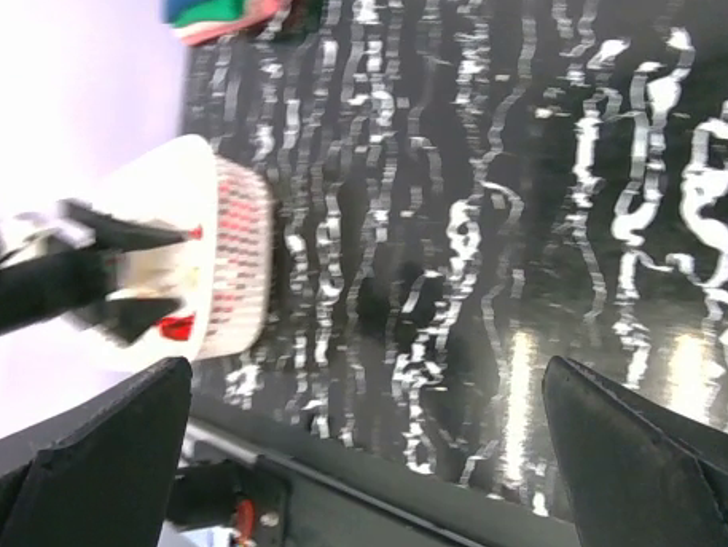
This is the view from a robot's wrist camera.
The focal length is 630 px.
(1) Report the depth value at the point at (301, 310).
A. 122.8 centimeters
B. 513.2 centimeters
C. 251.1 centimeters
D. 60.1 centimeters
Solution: D
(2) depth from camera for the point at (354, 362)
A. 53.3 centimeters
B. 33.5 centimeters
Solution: A
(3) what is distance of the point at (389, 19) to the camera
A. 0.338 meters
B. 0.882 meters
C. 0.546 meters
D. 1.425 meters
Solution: C
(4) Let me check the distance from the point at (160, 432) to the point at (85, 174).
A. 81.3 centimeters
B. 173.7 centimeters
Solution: A
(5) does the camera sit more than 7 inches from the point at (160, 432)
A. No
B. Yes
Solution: A
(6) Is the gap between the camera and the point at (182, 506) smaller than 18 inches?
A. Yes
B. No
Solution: B
